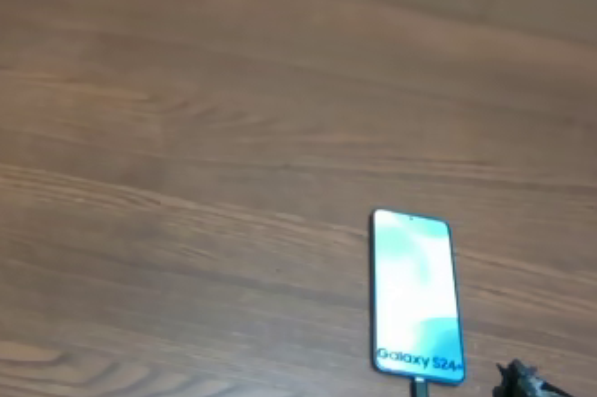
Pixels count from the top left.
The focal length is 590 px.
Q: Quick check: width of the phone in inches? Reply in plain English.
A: Somewhere near 3.0 inches.
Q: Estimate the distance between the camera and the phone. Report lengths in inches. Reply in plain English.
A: Its depth is about 19.2 inches.
